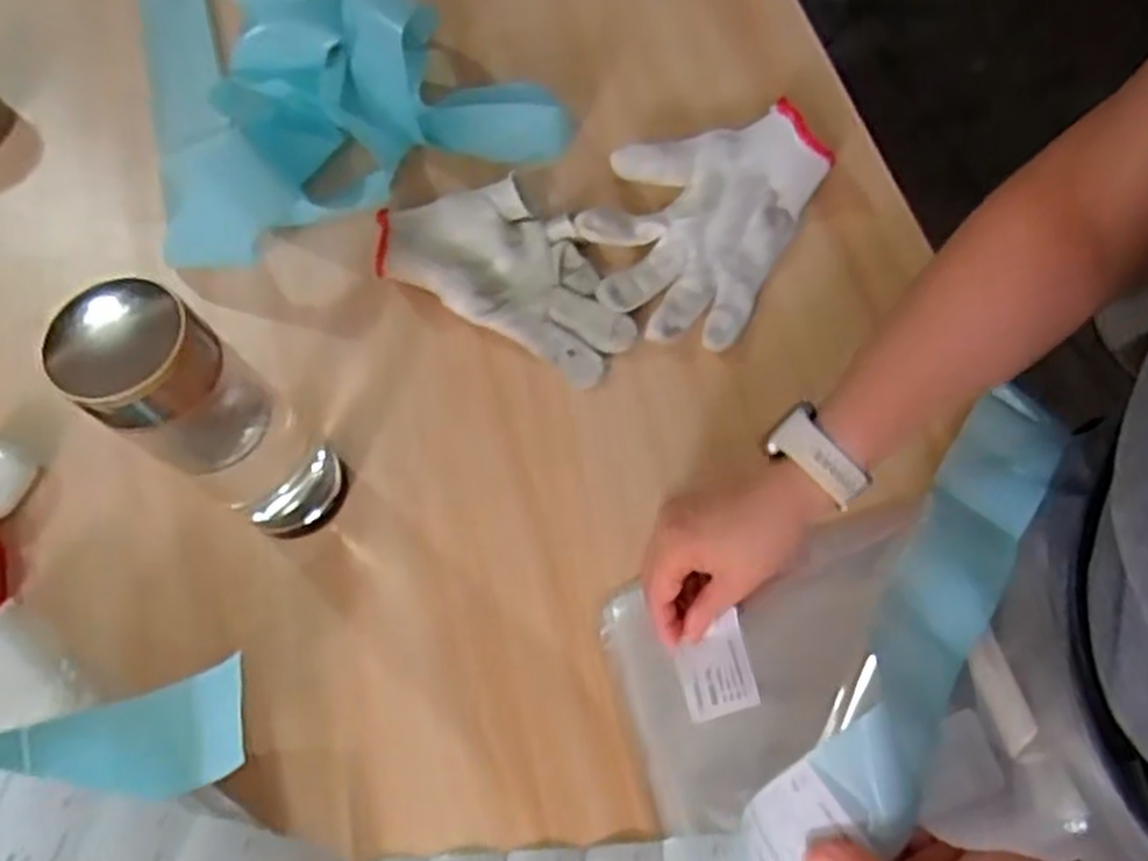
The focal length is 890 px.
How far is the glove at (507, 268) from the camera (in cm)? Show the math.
Endpoints: (386, 212), (630, 348)
Actual span ≈ 18.9 cm
Span in pixels = √((630 − 386)² + (348 − 212)²) = 279 px
Depth = focal length × actual span ÷ span in pixels = 890 × 18.9 ÷ 279 = 60.3 cm
